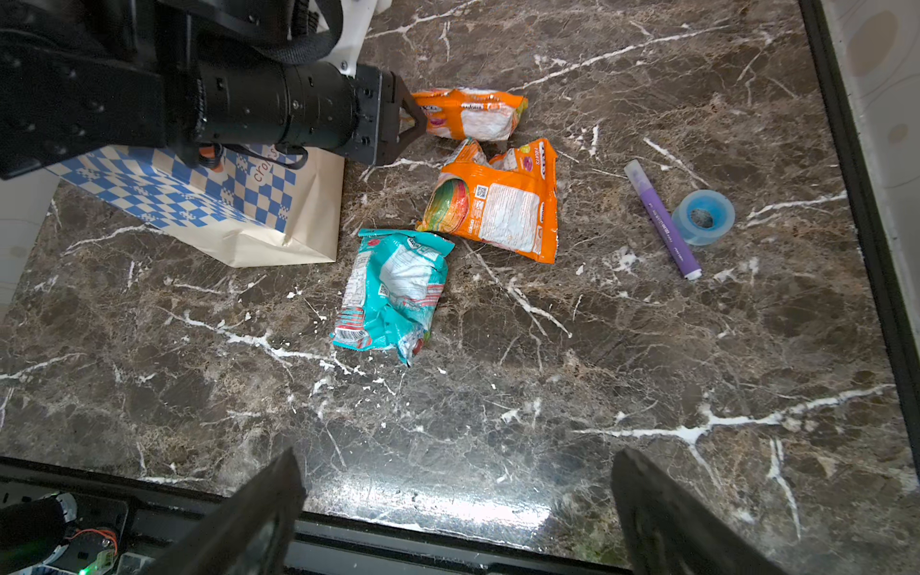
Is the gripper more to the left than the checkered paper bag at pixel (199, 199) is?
No.
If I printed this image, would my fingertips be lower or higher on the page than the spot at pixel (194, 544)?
Higher.
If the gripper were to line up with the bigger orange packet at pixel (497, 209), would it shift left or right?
Right.
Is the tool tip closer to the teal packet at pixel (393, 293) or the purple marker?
The teal packet.
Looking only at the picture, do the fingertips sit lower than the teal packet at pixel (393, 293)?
Yes.
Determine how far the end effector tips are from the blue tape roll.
36.3 centimeters.
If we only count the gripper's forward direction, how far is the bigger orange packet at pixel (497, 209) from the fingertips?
27.1 centimeters.
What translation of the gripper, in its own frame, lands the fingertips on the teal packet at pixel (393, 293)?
6.9 centimeters left, 6.9 centimeters down, 23.2 centimeters forward.
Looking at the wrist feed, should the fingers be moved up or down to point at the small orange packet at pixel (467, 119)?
Up.
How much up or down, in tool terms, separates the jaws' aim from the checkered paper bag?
2.7 centimeters up.
